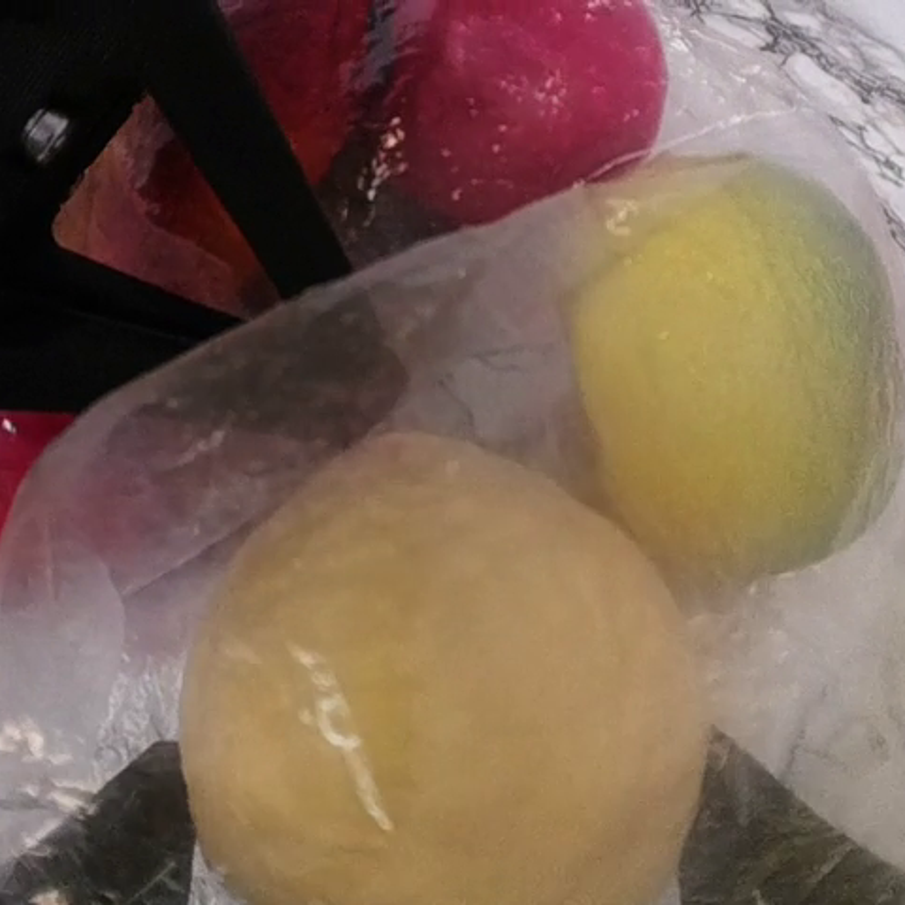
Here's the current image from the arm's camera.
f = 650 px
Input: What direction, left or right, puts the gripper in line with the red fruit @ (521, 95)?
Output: Compared with the jaws, the red fruit @ (521, 95) is off to the right.
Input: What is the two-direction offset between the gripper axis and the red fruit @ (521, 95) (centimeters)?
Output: Aligning the claw with the red fruit @ (521, 95) in the gripper's frame takes 1.8 centimeters to the right and 9.9 centimeters up.
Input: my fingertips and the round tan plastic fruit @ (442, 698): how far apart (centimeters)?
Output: Straight-line range from the fingertips to the round tan plastic fruit @ (442, 698): 3.0 centimeters.
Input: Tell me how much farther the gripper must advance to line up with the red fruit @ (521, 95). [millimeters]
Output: Projected onto the approach axis, the distance from the fingertips to the red fruit @ (521, 95) comes to 76 millimeters.
